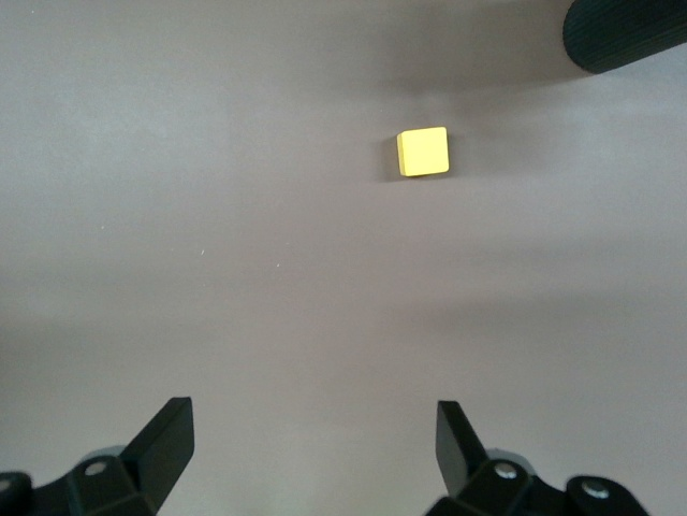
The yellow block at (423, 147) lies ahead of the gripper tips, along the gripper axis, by 31.8 centimetres.
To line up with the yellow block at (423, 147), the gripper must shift right.
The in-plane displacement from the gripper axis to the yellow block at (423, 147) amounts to 10.0 centimetres right and 14.9 centimetres up.
